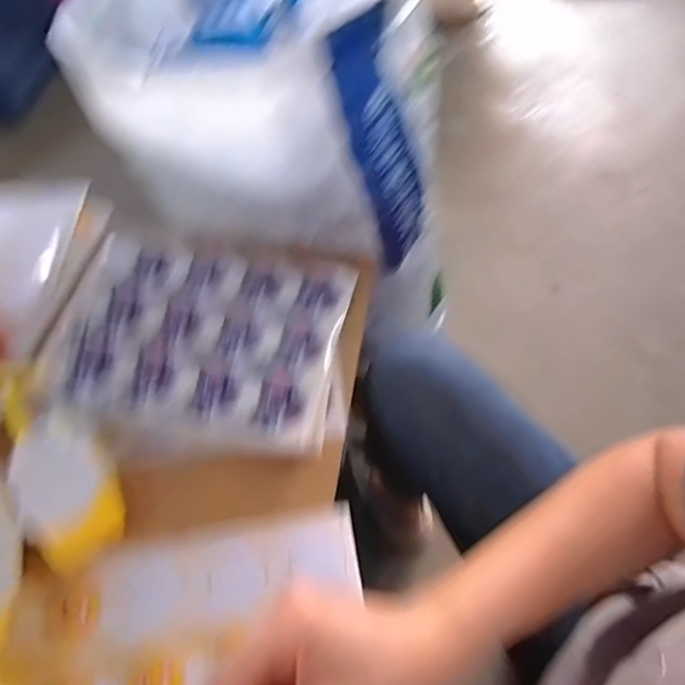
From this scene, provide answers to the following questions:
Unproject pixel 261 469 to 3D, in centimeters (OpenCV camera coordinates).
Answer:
(-6.7, 10.6, 40.6)

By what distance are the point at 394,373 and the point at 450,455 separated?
8.6 centimetres

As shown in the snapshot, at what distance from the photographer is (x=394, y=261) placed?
1.758 feet

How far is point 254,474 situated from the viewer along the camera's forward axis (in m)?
0.403

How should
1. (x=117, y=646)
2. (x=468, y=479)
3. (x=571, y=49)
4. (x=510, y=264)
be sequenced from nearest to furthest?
(x=117, y=646) < (x=468, y=479) < (x=510, y=264) < (x=571, y=49)

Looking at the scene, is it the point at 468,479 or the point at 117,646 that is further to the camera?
the point at 468,479

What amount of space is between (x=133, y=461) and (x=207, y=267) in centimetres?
20.5

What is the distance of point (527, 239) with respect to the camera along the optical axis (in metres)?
1.142

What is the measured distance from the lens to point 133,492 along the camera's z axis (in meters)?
0.393

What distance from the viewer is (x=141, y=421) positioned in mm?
422

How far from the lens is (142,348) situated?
0.456 meters

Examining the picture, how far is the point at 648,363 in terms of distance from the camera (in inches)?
36.73

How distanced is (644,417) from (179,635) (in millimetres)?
900

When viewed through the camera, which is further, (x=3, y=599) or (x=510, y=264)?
(x=510, y=264)

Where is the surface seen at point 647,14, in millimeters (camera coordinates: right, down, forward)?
(950, -1018, 1447)

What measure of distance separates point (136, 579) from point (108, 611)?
0.026 meters

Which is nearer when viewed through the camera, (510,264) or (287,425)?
(287,425)

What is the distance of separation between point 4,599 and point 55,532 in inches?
1.98

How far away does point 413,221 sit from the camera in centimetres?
51.9

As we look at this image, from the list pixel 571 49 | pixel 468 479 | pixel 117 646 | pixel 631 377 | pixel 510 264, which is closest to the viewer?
pixel 117 646

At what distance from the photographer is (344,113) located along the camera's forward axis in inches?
15.33

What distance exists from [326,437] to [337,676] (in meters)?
0.217

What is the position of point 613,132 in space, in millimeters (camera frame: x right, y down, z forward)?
(723, -557, 1245)
